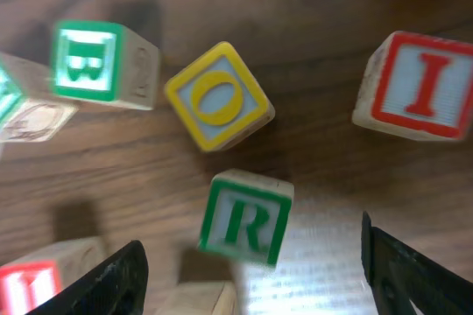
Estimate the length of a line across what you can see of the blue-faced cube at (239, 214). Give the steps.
Physical span ≈ 2.9 cm
Endpoints: (207, 207), (285, 225)
Span in pixels = √((285 − 207)² + (225 − 207)²) = 80 px
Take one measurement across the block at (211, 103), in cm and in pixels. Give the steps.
Physical span ≈ 3.1 cm
Endpoints: (183, 123), (252, 77)
Span in pixels = √((252 − 183)² + (123 − 77)²) = 83 px
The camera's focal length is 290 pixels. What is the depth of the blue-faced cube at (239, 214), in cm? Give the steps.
Depth = focal length × physical span / span in pixels = 290 × 2.9 / 80 = 10.5 cm
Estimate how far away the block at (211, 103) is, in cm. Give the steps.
Depth = focal length × physical span / span in pixels = 290 × 3.1 / 83 = 10.8 cm
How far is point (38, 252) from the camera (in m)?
0.14
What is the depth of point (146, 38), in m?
0.14
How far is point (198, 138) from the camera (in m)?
0.11
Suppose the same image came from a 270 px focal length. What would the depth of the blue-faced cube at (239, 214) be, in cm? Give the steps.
Depth = focal length × physical span / span in pixels = 270 × 2.9 / 80 = 9.8 cm
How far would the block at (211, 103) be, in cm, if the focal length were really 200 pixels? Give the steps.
Depth = focal length × physical span / span in pixels = 200 × 3.1 / 83 = 7.5 cm
